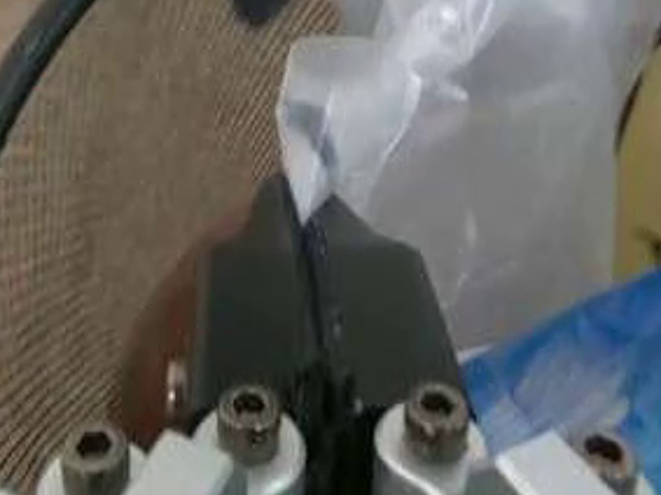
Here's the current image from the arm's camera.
1. Find the real distance, not the image one, between the spot at pixel column 430, row 384 and the spot at pixel column 344, row 444. Answer in inches. Reply in plain English.
approx 0.5 inches
2. Tell me how far into the scene the spot at pixel column 286, row 437 sits, measured from the camera. Answer in inches. Reply in plain English.
Estimated at 3.6 inches.
3. If you measured straight from the spot at pixel column 286, row 437 to the spot at pixel column 568, row 477 with a ruler, what would you get, in inches? Reply in plain English.
Straight line: 1.2 inches.
4. Quick one: depth of the spot at pixel column 241, row 435, in inches? Reply in plain English.
Estimated at 3.5 inches.
5. Find the depth of the spot at pixel column 265, row 293. Answer in inches. Reply in plain English.
The depth is 4.4 inches.
